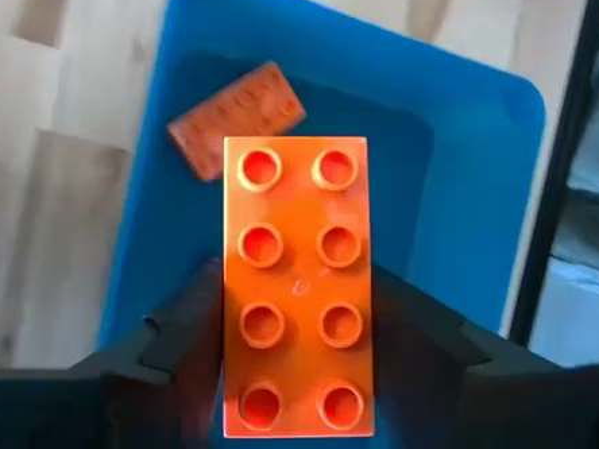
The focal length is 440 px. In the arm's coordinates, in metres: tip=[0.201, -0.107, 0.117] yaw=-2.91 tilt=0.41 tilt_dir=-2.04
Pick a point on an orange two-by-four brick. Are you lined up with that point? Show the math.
Orange two-by-four brick: at (300, 287)
Spot straight below the gripper: (294, 286)
Gap right in the picture ≈ -0.005 m
Gap up in the picture ≈ 0.003 m
Picture right, in the arm's axes = (cos(yaw), sin(yaw)) = (cos(-2.91), sin(-2.91)) = (-0.973, -0.230)
Picture up, in the arm's axes = (-sin(yaw), cos(yaw)) = (0.230, -0.973)
Move = gap right * picture right + gap up * picture up = -0.005 * (-0.973, -0.230) + 0.003 * (0.230, -0.973) = (0.006, -0.002) m
Goal = tip + move = (0.201, -0.107) + (0.006, -0.002) = (0.207, -0.109) m
Length of the move = sqrt(0.006^2 + (-0.002)^2) = 0.006 m
Lined up (within 0.02 m)? 0.006 < 0.02, so yes
